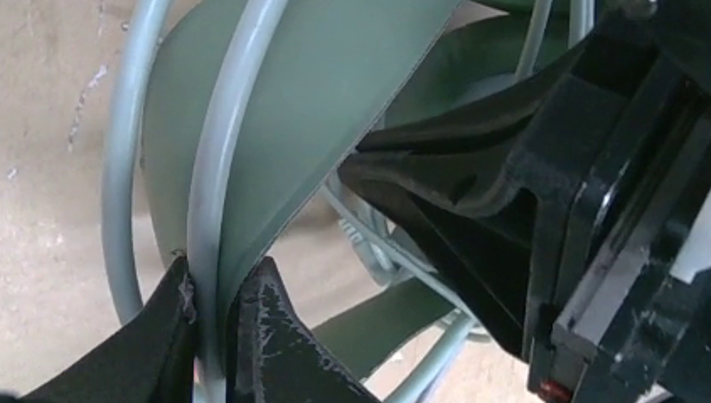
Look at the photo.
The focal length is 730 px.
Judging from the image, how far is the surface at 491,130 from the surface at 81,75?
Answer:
133 millimetres
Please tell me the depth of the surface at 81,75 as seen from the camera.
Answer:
224 millimetres
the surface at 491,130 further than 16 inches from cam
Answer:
No
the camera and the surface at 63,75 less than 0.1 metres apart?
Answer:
No
